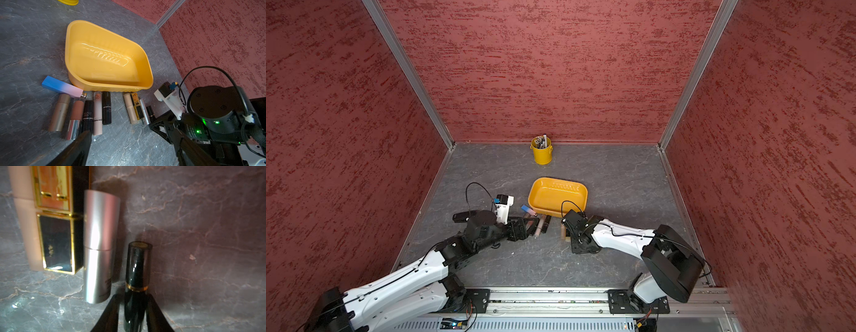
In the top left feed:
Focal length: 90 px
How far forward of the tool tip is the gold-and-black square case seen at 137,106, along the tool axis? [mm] 161 mm
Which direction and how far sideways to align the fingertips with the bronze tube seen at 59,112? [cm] 13 cm left
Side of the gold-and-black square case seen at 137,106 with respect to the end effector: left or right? right
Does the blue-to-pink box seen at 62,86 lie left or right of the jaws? left
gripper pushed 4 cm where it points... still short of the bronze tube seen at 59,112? yes
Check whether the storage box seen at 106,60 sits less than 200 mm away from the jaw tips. no
